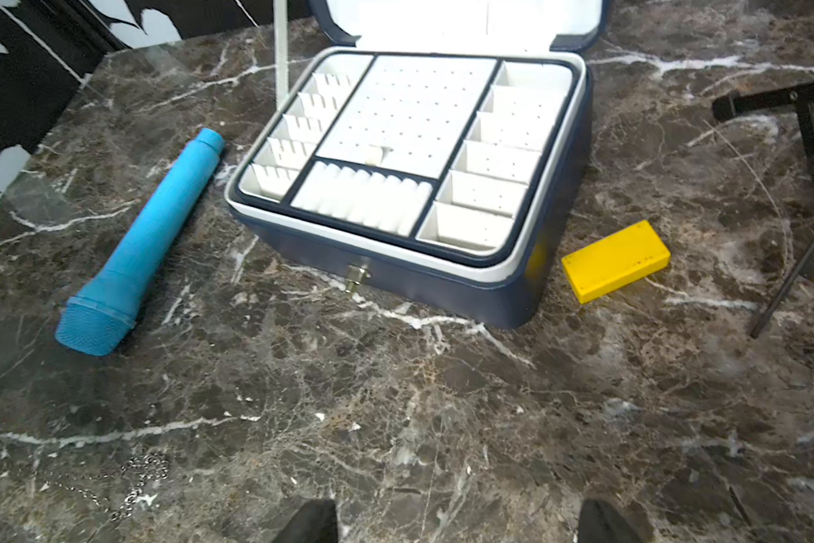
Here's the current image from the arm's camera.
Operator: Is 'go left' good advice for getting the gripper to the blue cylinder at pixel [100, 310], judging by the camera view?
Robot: yes
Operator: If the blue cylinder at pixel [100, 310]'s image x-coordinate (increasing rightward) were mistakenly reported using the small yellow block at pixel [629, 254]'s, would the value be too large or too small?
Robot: too large
